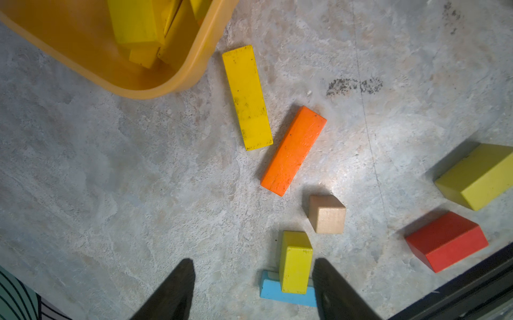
To center the gripper on the short yellow brick near (x=295, y=262), go left or right?
Answer:
right
distance left right from fingers to the blue block near (x=273, y=290)?
Answer:
right by 0.025 meters
how far is the blue block near (x=273, y=290) in front of gripper along the direction its pointing
Answer:
around 0.070 meters
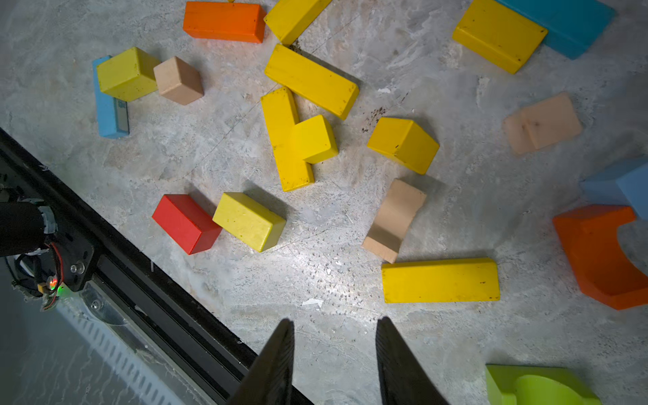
To center the gripper on the pale yellow brick, go left or right?
Answer:
left
distance left right from fingers to the flat yellow bar?
Answer:
right by 0.094 meters
how far is the flat yellow bar in front of gripper along the direction its pointing
Answer:
around 0.081 meters
